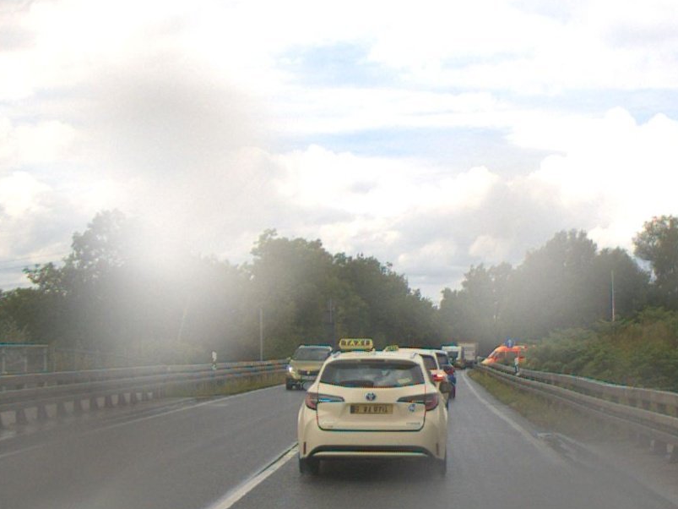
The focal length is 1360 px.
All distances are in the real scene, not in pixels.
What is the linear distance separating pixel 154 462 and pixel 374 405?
13.4 feet

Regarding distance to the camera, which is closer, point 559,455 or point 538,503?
point 538,503

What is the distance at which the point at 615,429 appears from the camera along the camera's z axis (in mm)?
22582

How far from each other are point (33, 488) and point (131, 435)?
8.48 metres

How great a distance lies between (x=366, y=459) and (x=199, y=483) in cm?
186

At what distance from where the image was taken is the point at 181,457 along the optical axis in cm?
1879

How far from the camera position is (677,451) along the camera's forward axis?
54.7 ft

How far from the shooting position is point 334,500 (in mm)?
13195

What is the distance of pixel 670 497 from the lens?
13.0 m

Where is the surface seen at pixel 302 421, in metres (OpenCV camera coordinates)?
(-0.41, 1.81, 15.51)

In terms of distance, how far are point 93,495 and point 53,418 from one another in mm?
12204

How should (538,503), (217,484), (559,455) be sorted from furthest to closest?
(559,455) > (217,484) > (538,503)

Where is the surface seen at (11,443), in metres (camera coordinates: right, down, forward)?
(-4.89, 2.70, 20.69)

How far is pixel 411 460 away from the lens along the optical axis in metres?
15.3

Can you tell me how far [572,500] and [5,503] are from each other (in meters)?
5.49

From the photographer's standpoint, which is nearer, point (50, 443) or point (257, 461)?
point (257, 461)

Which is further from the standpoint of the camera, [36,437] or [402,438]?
[36,437]

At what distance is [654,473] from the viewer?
50.2 feet

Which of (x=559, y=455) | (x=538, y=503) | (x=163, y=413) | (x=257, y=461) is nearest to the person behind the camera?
(x=538, y=503)

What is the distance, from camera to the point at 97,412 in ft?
94.4

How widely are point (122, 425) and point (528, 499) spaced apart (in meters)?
13.8

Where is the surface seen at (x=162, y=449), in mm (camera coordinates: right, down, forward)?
(-2602, 2742, 20251)

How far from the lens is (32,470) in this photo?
54.1 ft
